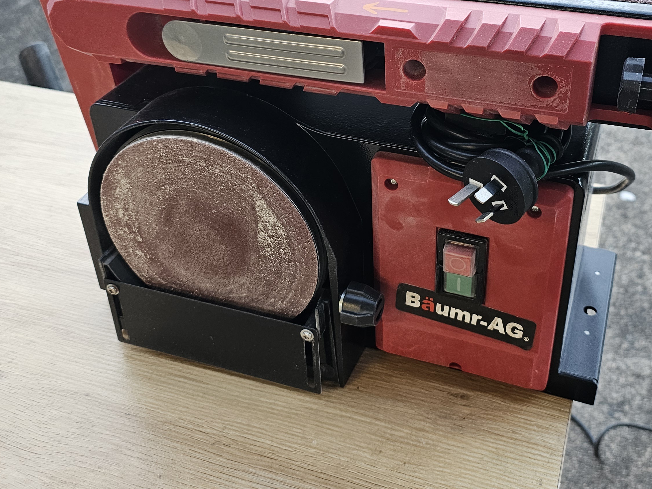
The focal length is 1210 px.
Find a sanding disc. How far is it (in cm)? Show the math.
Position in the image: (208, 224)
Endpoints: (109, 165), (315, 288)
Span in the image = √((315 − 109)² + (288 − 165)²) = 240 px
True span ≈ 15.7 cm
Depth = focal length × true span / span in the image = 1210 × 15.7 / 240 = 79.2 cm
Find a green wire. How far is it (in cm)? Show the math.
Position in the image: (528, 140)
Endpoints: (464, 112), (555, 161)
Span in the image = √((555 − 464)² + (161 − 112)²) = 103 px
True span ≈ 6.2 cm
Depth = focal length × true span / span in the image = 1210 × 6.2 / 103 = 72.8 cm
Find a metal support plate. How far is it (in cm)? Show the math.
Position in the image: (588, 321)
Endpoints: (577, 401), (596, 249)
Span in the image = √((596 − 577)² + (401 − 249)²) = 153 px
True span ≈ 11.1 cm
Depth = focal length × true span / span in the image = 1210 × 11.1 / 153 = 87.8 cm
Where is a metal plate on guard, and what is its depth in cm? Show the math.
Position in the image: (265, 50)
Endpoints: (162, 35), (362, 64)
Span in the image = √((362 − 162)² + (64 − 35)²) = 202 px
True span ≈ 12.2 cm
Depth = focal length × true span / span in the image = 1210 × 12.2 / 202 = 73.1 cm
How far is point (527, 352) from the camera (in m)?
0.804
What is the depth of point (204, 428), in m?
0.821
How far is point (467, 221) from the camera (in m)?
0.767
